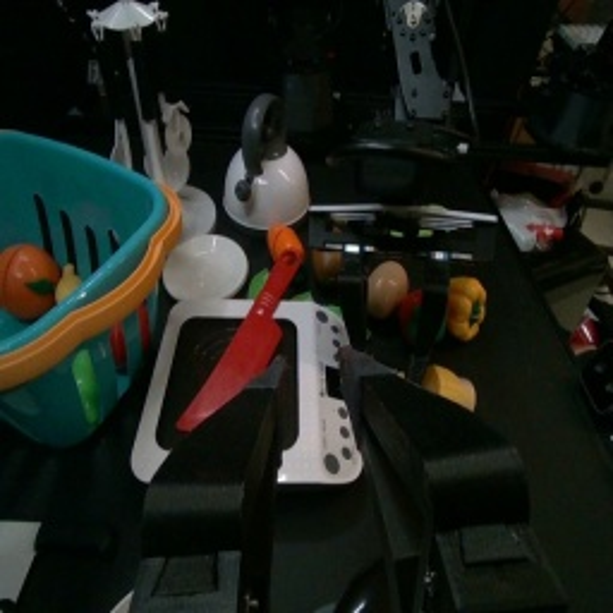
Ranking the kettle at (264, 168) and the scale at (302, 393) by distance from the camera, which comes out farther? The kettle.
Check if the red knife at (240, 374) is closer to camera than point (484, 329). Yep.
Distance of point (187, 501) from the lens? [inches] 2.8 in.
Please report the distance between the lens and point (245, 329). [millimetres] 346 mm.
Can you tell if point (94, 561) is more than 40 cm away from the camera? Nope.
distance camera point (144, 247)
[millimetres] 274 mm.
